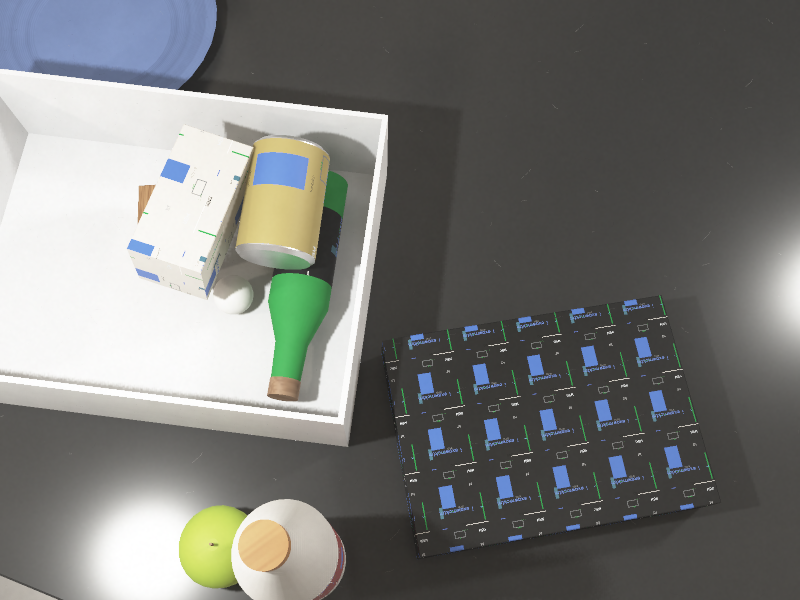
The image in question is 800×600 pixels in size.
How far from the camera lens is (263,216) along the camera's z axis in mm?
752

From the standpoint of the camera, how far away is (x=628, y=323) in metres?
0.81

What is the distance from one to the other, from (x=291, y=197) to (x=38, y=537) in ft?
1.30

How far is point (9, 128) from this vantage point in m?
0.88

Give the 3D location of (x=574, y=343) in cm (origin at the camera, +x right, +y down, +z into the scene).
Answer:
(16.7, 4.2, 80.5)

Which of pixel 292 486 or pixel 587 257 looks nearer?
pixel 292 486

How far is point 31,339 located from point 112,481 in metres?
0.17

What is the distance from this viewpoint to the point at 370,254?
797mm

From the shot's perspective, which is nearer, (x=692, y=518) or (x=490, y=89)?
(x=692, y=518)

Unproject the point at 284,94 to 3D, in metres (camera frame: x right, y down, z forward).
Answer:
(-0.130, -0.231, 0.948)

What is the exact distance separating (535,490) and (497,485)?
0.113ft

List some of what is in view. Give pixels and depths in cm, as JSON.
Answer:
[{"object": "bottle", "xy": [304, 298], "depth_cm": 80.6}, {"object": "can", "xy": [283, 203], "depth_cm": 75.3}]

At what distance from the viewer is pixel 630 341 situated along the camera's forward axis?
80.7 cm

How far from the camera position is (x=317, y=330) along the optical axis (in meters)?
0.86

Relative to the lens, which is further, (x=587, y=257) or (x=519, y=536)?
(x=587, y=257)

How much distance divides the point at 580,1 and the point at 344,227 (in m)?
0.40

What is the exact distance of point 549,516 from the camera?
0.75m

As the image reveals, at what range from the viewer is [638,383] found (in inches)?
31.26
